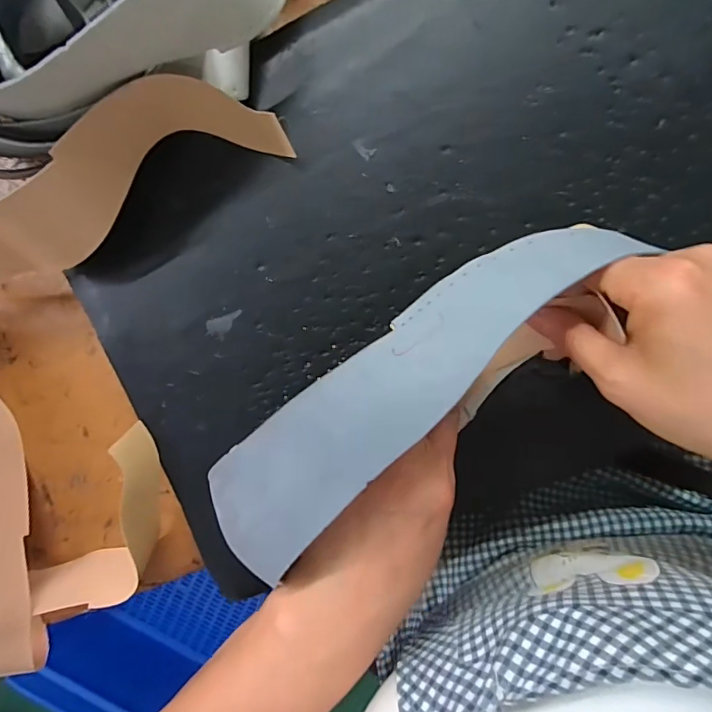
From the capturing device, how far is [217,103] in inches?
10.22

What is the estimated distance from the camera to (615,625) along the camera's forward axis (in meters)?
0.182

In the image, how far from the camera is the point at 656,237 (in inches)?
10.45

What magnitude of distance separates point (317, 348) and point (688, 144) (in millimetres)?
238

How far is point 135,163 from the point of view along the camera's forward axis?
27.0 centimetres

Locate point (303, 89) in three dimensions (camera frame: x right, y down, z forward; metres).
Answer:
(-0.032, -0.160, 0.282)

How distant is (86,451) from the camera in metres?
0.342

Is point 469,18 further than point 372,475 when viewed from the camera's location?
Yes

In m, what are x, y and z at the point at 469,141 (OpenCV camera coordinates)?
(0.066, -0.124, 0.272)

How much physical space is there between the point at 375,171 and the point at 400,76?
54mm

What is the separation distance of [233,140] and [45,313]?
0.187 m

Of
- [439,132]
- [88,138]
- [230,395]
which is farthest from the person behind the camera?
[230,395]

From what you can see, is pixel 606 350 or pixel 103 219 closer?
pixel 606 350

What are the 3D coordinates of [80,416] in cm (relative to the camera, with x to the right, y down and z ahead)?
(-20.0, 4.4, 34.2)

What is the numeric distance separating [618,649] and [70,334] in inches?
14.19

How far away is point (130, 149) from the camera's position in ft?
0.864

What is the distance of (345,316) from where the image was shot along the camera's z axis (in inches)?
11.48

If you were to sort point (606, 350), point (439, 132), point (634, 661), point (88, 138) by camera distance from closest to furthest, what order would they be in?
1. point (634, 661)
2. point (606, 350)
3. point (88, 138)
4. point (439, 132)

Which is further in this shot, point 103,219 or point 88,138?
point 103,219

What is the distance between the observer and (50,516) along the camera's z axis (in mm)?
351

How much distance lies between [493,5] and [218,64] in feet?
0.513

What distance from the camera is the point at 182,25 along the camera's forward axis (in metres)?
0.227

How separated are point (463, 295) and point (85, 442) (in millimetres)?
290
